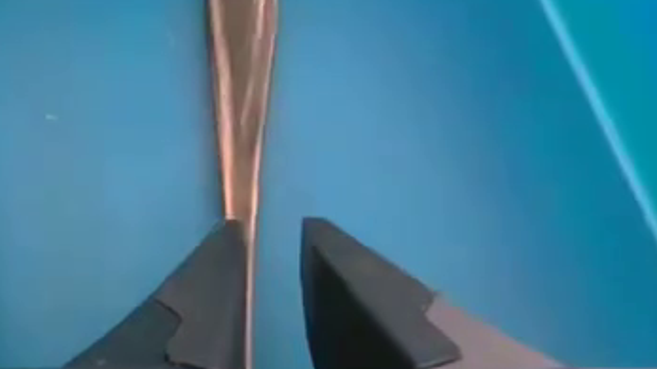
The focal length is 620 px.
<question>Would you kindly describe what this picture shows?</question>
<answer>Two dark gripper fingers reach in from the bottom of the picture, near a slender, shiny copper-brown object on a smooth blue surface with a pale line at the right.</answer>
<question>Measure the point at (x=591, y=324) to the spot at (x=95, y=152), straight line. Use a full sentence.</question>
<answer>distance from the point at (x=591, y=324) to the spot at (x=95, y=152) is roughly 12.1 cm</answer>
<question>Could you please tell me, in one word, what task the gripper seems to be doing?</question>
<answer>Grasping</answer>
<question>As seen in the photo, which lies farther from the camera: the point at (x=110, y=343) or the point at (x=591, y=324)? Use a full sentence.</question>
<answer>As for the point at (x=110, y=343) and the point at (x=591, y=324), the farther away is the point at (x=591, y=324).</answer>
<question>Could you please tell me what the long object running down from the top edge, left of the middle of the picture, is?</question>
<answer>It is a long, thin, shiny copper-brown object that looks like the handle of a utensil.</answer>
<question>What's the 3D distance the point at (x=478, y=116) to the point at (x=235, y=44)? Use a full sentence.</question>
<answer>The straight-line distance between the point at (x=478, y=116) and the point at (x=235, y=44) is 6.4 cm.</answer>
<question>I need to know which of the point at (x=478, y=116) and the spot at (x=95, y=152) is farther from the camera. Use a full sentence.</question>
<answer>From the camera's viewpoint, the farther of the point at (x=478, y=116) and the spot at (x=95, y=152) is the point at (x=478, y=116).</answer>
